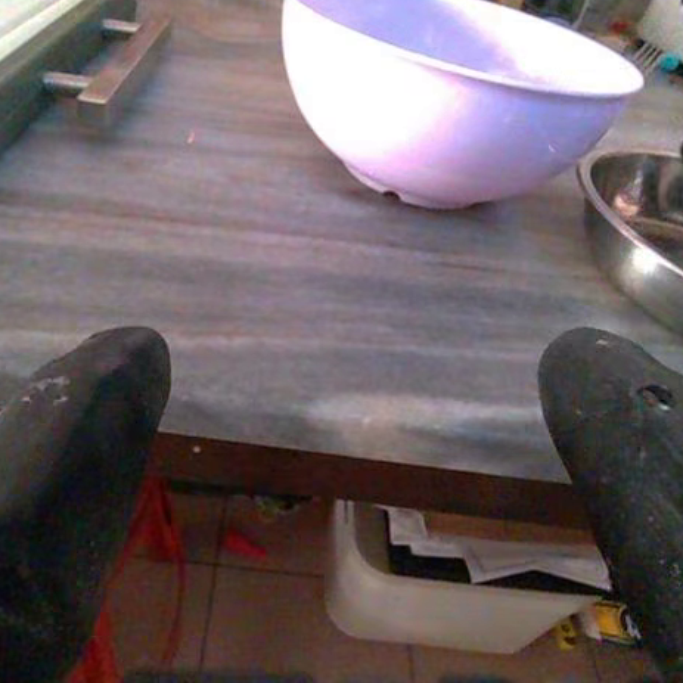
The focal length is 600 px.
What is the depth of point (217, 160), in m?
0.24
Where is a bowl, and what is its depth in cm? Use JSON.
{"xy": [460, 93], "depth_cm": 18.1}
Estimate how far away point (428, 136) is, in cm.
19.8
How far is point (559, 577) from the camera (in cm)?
65.3
